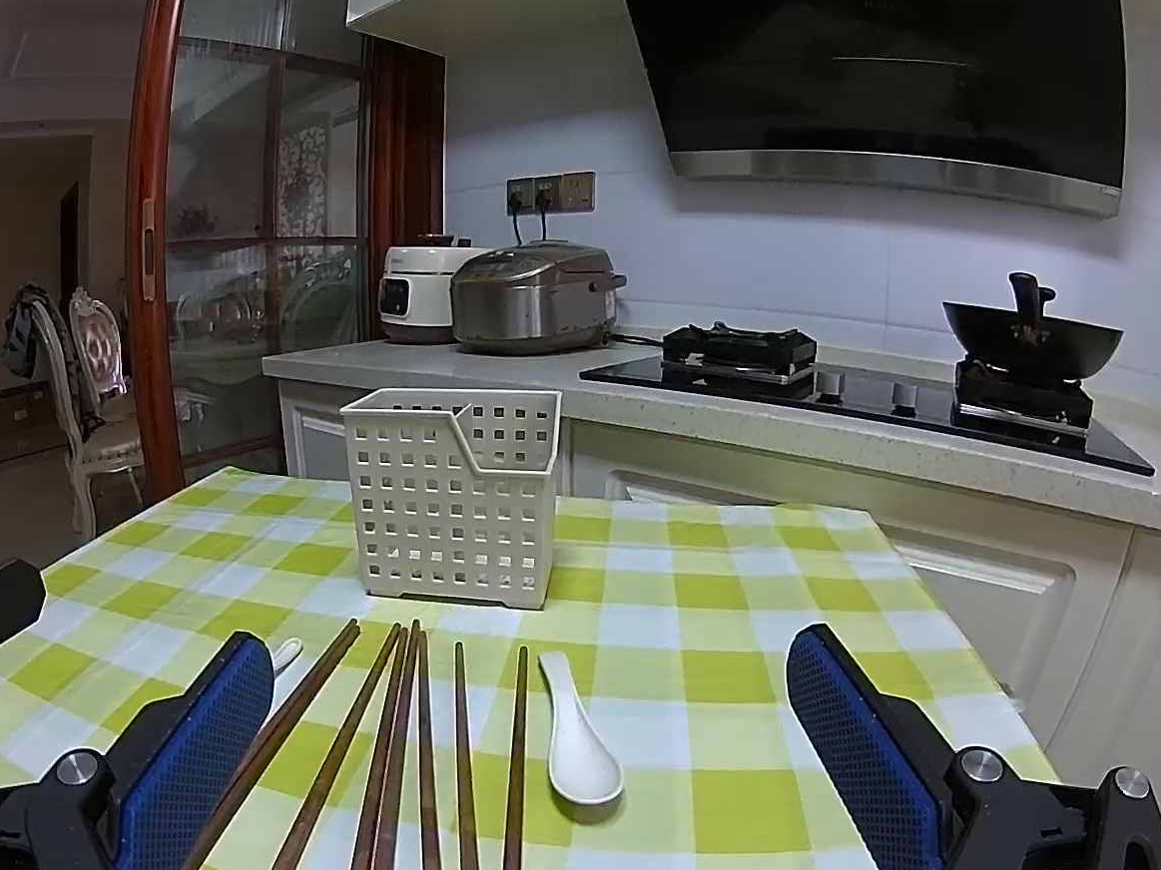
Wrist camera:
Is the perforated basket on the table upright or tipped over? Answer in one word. Upright
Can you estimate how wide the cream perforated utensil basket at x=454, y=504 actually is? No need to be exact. Approx. 148 mm
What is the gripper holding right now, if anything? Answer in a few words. Nothing, it's open and empty.
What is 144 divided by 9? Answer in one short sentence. 144 divided by 9 is 16.
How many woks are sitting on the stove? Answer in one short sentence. There is one wok on the stove.
